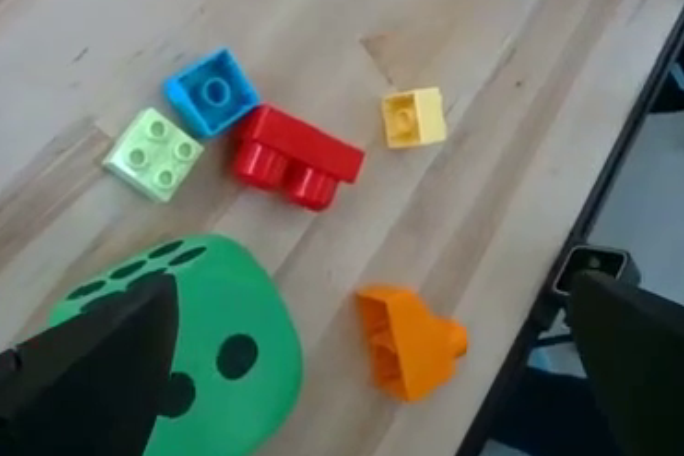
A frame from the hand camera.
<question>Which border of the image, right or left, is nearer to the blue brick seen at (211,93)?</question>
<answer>left</answer>
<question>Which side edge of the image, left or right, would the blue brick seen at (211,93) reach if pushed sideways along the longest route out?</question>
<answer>right</answer>
